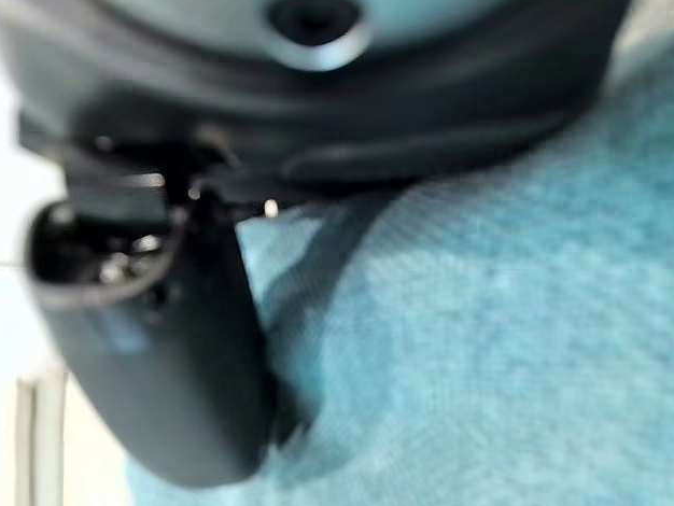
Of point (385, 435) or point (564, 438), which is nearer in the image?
point (564, 438)

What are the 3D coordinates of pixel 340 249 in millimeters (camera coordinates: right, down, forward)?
(1, -1, 88)

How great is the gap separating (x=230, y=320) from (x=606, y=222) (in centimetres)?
7.3

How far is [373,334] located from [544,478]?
45mm

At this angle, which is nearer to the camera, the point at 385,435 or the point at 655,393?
the point at 655,393

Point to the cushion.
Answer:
(502,349)

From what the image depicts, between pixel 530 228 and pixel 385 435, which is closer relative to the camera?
pixel 530 228

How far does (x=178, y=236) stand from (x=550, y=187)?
2.68 inches

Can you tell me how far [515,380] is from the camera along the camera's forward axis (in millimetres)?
76

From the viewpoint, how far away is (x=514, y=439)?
0.212 ft

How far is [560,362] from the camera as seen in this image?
0.06 meters

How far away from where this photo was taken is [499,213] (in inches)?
2.50

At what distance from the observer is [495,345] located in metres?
0.09

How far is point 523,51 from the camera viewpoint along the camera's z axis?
1.82 inches

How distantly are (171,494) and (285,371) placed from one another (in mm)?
82

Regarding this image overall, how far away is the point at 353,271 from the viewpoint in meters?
0.09

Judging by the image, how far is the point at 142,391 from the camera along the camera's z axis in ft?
0.21

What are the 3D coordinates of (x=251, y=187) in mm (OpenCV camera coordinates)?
(-18, -14, 71)
